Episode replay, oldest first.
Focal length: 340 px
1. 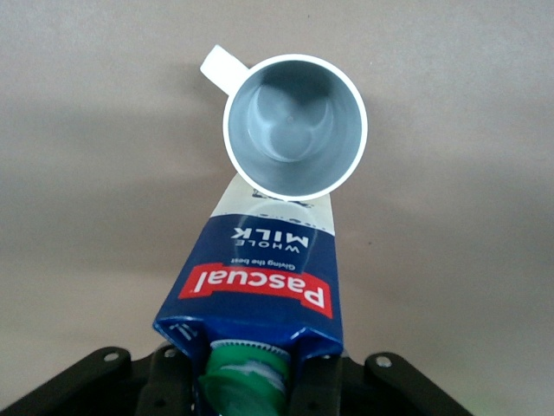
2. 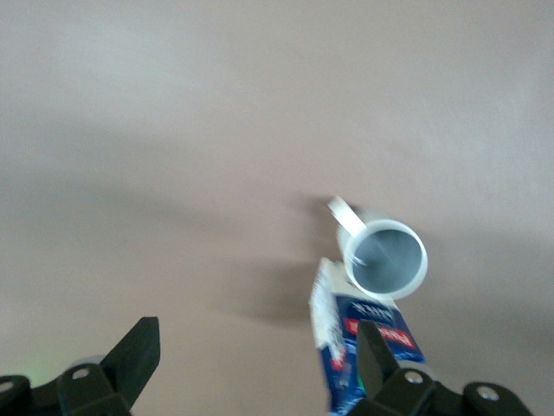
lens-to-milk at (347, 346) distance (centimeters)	28
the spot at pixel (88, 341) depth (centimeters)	50
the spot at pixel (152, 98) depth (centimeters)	42
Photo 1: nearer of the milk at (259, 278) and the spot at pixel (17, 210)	milk at (259, 278)
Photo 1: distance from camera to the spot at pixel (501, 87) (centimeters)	27
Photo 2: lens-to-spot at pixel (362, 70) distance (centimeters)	40
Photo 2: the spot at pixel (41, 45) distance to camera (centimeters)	41
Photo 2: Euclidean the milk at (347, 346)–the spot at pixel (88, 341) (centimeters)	41
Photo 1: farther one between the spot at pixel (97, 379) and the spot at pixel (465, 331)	spot at pixel (465, 331)
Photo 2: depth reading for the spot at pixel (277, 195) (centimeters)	44
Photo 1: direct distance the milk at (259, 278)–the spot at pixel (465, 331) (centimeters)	33
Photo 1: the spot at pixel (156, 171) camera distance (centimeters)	30
